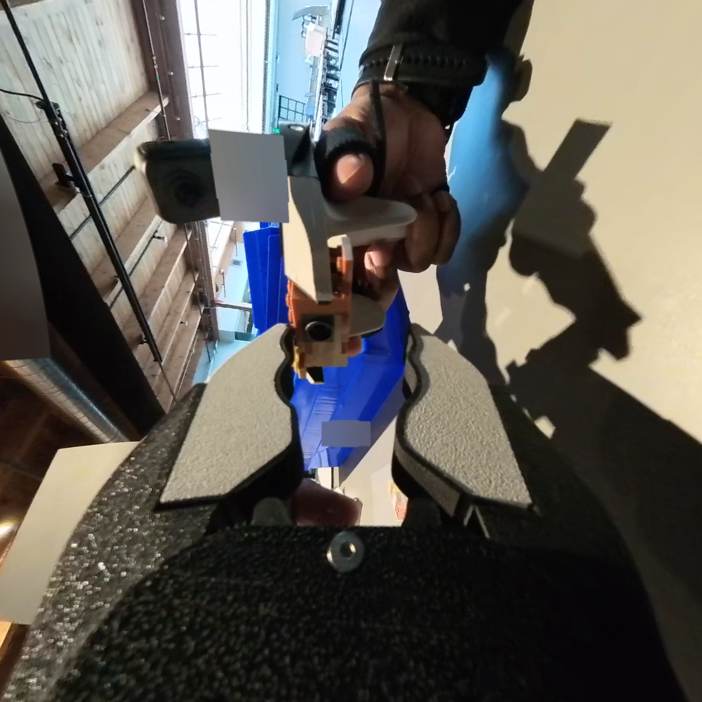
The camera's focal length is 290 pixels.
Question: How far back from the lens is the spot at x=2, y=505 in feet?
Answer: 9.8 ft

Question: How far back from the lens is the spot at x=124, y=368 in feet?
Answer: 10.8 ft

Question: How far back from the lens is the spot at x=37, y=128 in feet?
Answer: 9.3 ft

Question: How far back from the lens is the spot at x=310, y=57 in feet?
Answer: 14.7 ft

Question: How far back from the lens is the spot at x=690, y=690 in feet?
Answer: 0.3 ft

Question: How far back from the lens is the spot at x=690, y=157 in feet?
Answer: 0.3 ft

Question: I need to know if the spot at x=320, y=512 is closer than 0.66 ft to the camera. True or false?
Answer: true

